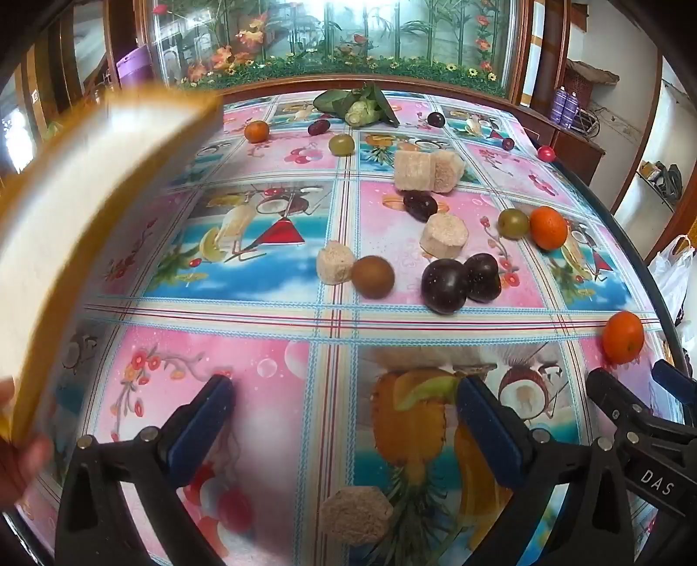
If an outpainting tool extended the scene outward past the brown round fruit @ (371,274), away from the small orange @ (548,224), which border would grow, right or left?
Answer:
left
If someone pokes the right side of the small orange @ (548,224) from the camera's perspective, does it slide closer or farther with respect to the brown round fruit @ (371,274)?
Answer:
closer
